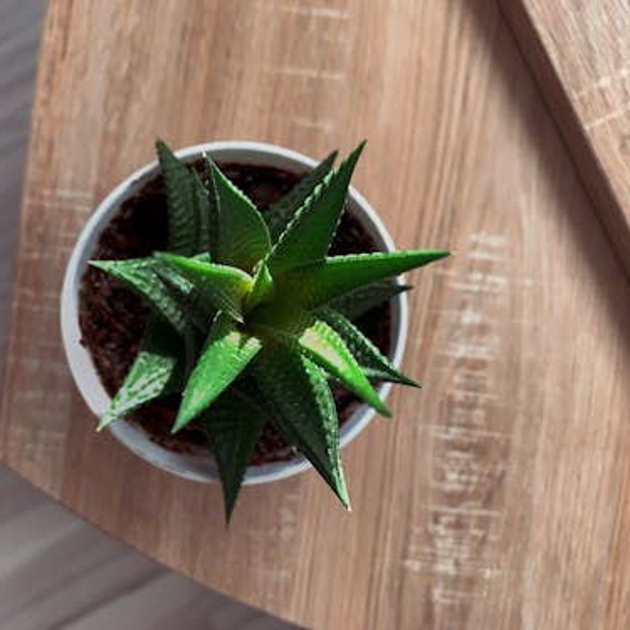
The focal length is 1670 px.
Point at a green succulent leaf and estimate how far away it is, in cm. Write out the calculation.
Position in the image: (348, 274)
Edge pixels: (278, 289), (449, 252)
Apparent span = √((449 − 278)² + (289 − 252)²) = 175 px
True span ≈ 4.1 cm
Depth = focal length × true span ÷ apparent span = 1670 × 4.1 ÷ 175 = 39.1 cm
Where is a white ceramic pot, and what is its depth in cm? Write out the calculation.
Position in the image: (84, 360)
Edge pixels: (138, 454), (283, 148)
Apparent span = √((283 − 138)² + (454 − 148)²) = 339 px
True span ≈ 9.7 cm
Depth = focal length × true span ÷ apparent span = 1670 × 9.7 ÷ 339 = 47.8 cm
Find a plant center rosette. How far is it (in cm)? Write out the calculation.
Position in the image: (257, 316)
Edge pixels: (210, 158), (227, 518)
Apparent span = √((227 − 210)² + (518 − 158)²) = 360 px
True span ≈ 8.8 cm
Depth = focal length × true span ÷ apparent span = 1670 × 8.8 ÷ 360 = 40.8 cm
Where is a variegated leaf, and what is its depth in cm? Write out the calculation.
Position in the image: (303, 410)
Edge pixels: (271, 346), (350, 508)
Apparent span = √((350 − 271)² + (508 − 346)²) = 180 px
True span ≈ 4.4 cm
Depth = focal length × true span ÷ apparent span = 1670 × 4.4 ÷ 180 = 40.8 cm
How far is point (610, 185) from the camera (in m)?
0.51
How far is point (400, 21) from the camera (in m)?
0.52
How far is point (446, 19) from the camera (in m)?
0.52
